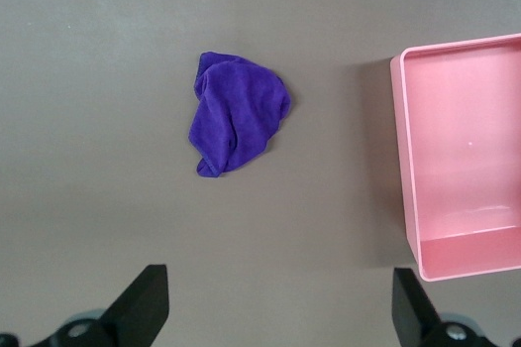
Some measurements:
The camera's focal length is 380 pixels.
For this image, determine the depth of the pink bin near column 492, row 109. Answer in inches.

23.2 in

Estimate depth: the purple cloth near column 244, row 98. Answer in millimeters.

547 mm

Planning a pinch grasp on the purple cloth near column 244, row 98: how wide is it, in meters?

0.122 m

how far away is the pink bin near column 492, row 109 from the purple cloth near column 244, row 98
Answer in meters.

0.379 m

